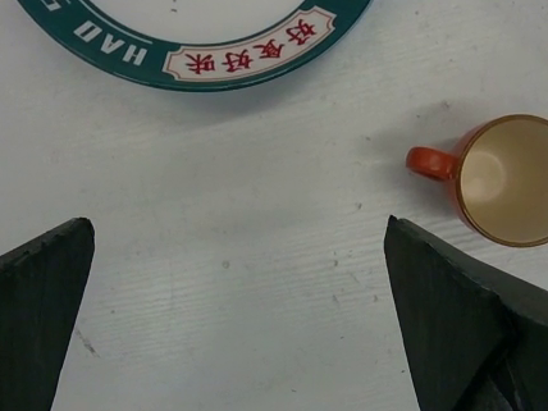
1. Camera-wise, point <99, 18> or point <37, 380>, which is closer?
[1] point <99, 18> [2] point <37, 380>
[2]
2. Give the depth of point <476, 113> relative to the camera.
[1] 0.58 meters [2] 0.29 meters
[2]
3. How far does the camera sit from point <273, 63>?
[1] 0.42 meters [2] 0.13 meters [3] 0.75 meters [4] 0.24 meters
[4]
